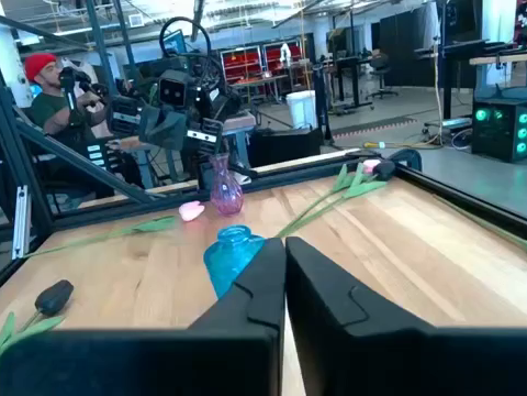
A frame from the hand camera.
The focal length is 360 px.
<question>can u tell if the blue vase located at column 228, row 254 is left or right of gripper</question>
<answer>left</answer>
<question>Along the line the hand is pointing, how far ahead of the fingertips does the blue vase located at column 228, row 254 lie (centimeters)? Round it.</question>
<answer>20 cm</answer>
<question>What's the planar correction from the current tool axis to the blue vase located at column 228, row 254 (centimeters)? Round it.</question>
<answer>3 cm to the left, 11 cm down</answer>
